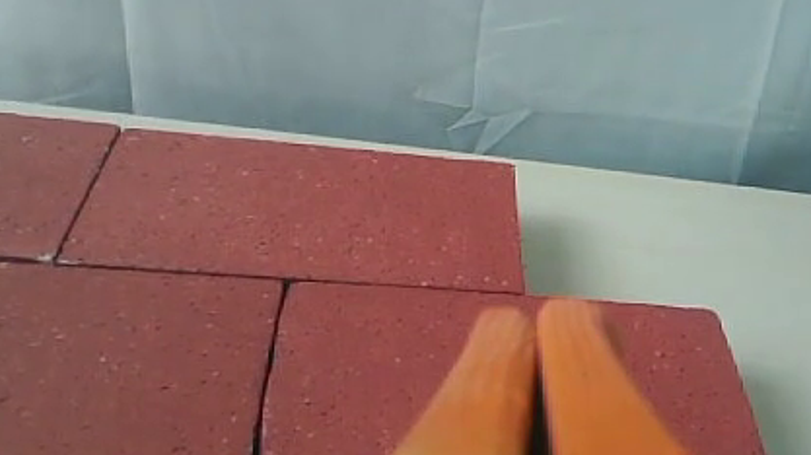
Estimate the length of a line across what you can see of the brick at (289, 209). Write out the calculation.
Actual size ≈ 23.2 cm
Endpoints: (90, 196), (517, 226)
Size in the image = √((517 - 90)² + (226 - 196)²) = 428 px
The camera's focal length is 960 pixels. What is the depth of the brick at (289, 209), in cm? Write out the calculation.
Distance = focal length · actual size / size in the image = 960 · 23.2 / 428 = 52.0 cm
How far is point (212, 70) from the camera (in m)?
0.70
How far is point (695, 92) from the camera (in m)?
0.72
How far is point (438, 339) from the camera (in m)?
0.48
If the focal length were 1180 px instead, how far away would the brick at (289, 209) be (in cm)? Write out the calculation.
Distance = focal length · actual size / size in the image = 1180 · 23.2 / 428 = 64.0 cm
